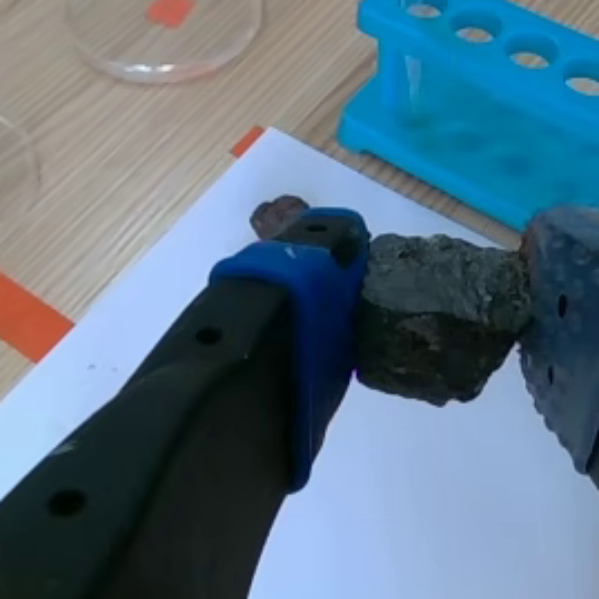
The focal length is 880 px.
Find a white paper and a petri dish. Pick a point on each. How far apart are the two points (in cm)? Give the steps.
White paper: at (444, 591), depth ≈ 26.8 cm
Petri dish: at (163, 12), depth ≈ 41.6 cm
Offset in the image plane ≈ 24.9 cm
Depth offset = 41.6 − 26.8 = 14.8 cm
Straight-line distance = √(offset in the image plane² + depth offset²) = √(24.9² + 14.8²) = 29.0 cm
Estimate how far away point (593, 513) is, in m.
0.282
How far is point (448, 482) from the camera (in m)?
0.288
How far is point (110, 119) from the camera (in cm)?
37.9
